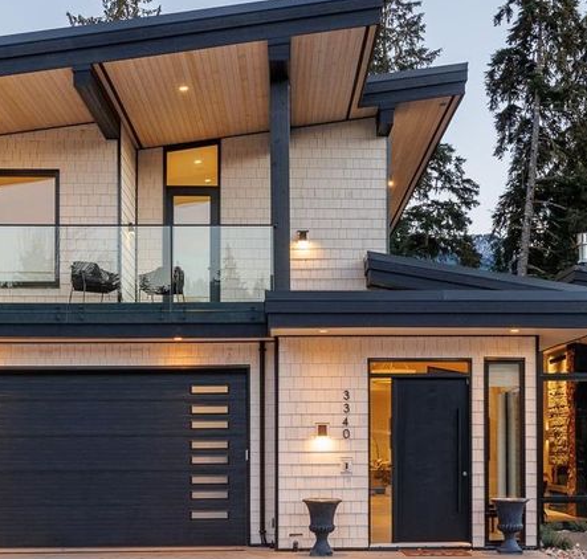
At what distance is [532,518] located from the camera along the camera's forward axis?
12612 millimetres

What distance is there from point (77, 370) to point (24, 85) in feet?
12.0

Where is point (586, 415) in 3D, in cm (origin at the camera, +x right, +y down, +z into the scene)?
(442, 205, 1529)

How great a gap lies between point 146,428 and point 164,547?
1539 millimetres

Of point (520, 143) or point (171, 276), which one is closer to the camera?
point (171, 276)

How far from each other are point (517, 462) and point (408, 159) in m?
6.94

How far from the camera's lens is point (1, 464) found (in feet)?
41.5

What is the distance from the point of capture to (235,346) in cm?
1294

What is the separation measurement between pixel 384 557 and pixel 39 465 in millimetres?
4525

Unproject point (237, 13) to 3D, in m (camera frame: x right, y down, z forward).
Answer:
(-0.68, -3.21, 12.18)

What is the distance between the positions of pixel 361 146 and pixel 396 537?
5.77m

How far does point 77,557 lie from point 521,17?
21951 mm

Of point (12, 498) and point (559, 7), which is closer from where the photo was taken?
point (12, 498)

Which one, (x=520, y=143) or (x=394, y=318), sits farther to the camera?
(x=520, y=143)

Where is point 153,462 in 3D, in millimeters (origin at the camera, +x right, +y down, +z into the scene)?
(-1811, 2366, 12777)

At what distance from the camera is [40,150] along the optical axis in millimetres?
13767

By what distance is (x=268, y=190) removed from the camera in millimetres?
14803

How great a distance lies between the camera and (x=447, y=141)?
37.2m

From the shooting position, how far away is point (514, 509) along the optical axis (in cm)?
1217

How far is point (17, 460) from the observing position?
41.6 feet

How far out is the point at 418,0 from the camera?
36.5 m
